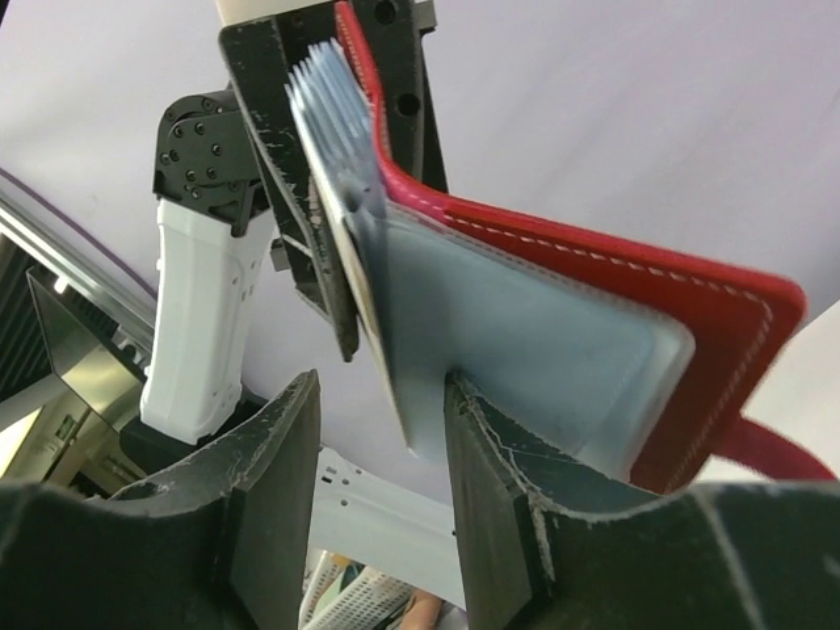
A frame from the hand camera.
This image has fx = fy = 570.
> Quick one: lateral offset from the jaws to the red cover seen at (739, 307)?
Right 8 cm.
> Say the depth of the red cover seen at (739, 307).
12 cm.
